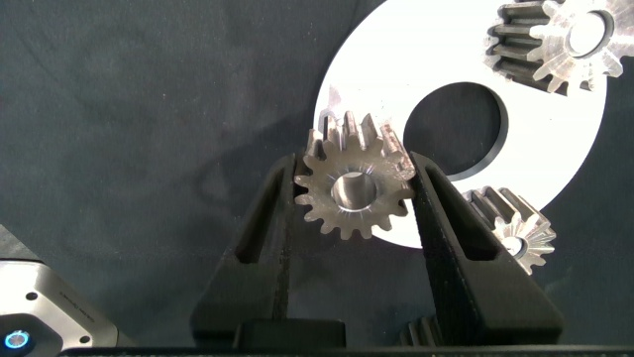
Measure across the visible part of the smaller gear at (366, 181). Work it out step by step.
Actual size ≈ 3.8 cm
Edge pixels: (303, 159), (411, 197)
Size in pixels = √((411 − 303)² + (197 − 159)²) = 114 px
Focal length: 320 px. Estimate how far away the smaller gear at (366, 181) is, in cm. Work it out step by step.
Distance from the camera = focal length × actual size / size in pixels = 320 × 3.8 / 114 = 10.7 cm
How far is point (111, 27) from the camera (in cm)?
14.2
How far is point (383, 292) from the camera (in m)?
0.210
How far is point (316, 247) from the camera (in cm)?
19.4
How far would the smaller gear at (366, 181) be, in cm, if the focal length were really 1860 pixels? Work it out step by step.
Distance from the camera = focal length × actual size / size in pixels = 1860 × 3.8 / 114 = 62.0 cm
